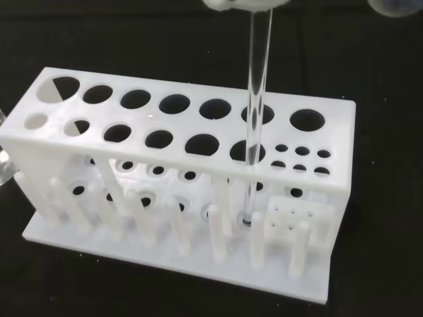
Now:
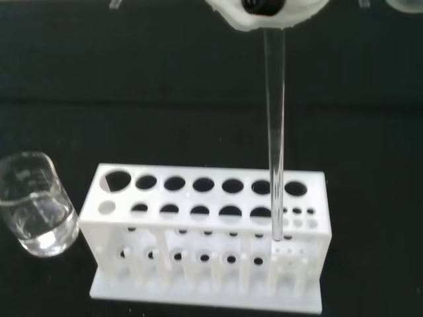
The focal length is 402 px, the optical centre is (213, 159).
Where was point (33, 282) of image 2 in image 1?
out of view
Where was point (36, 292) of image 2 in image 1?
out of view
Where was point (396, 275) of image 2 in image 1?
out of view
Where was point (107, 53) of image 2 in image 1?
out of view
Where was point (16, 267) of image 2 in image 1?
out of view
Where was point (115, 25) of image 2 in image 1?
out of view
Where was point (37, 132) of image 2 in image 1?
out of view
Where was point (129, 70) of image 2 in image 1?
out of view
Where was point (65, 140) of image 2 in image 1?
[17, 59]
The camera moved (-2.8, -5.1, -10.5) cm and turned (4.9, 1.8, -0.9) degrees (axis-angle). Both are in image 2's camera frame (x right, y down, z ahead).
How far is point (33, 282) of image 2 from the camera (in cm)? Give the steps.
In image 1: out of view, so can't triangulate
Estimated depth ~ 42.4 cm
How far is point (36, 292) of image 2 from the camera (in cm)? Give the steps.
In image 1: out of view, so can't triangulate
Estimated depth ~ 41.6 cm
